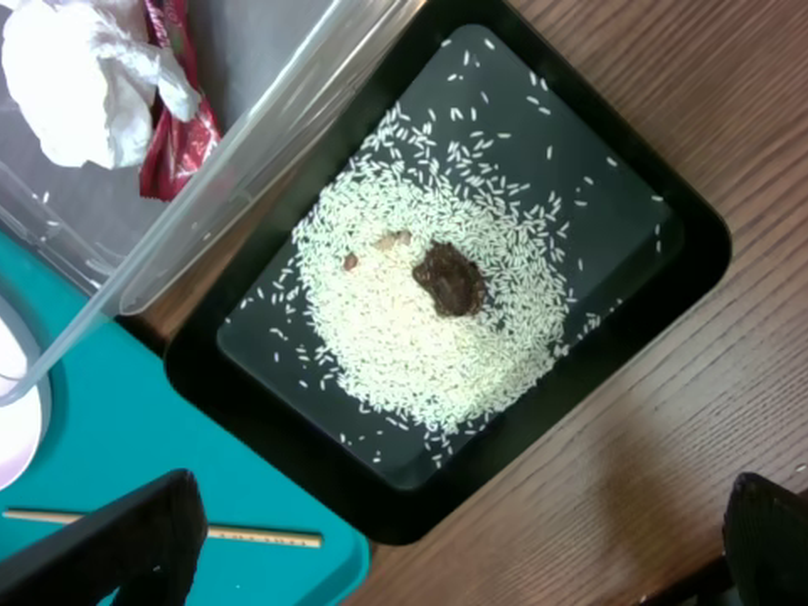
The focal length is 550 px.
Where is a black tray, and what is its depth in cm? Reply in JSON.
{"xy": [393, 495], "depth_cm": 36.6}
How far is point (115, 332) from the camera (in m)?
0.35
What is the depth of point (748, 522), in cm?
8.8
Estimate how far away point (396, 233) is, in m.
0.31
